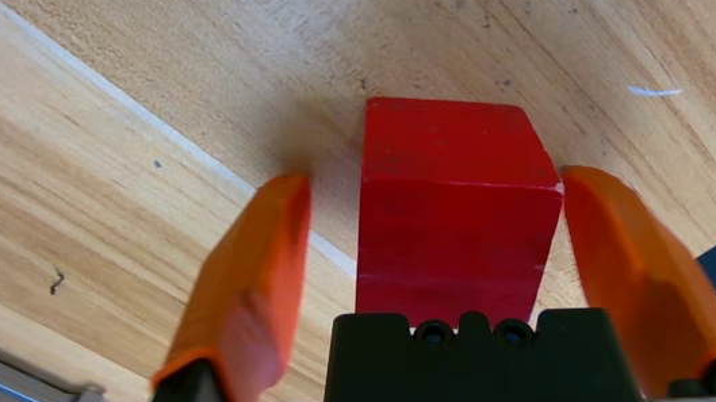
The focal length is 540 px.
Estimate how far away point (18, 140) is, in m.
0.139
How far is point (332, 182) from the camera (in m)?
0.148
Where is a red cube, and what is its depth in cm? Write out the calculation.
Location: (454, 203)
Opposite edges: (360, 208), (558, 218)
Size in pixels = √((558 − 360)² + (218 − 208)²) = 198 px
True size ≈ 3.9 cm
Depth = focal length × true size ÷ size in pixels = 540 × 3.9 ÷ 198 = 10.6 cm
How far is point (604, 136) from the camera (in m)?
0.143
